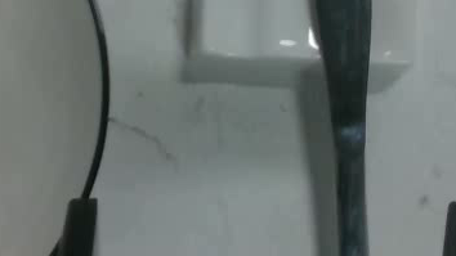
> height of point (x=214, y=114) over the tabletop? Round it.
0.00 metres
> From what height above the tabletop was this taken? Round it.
0.26 metres
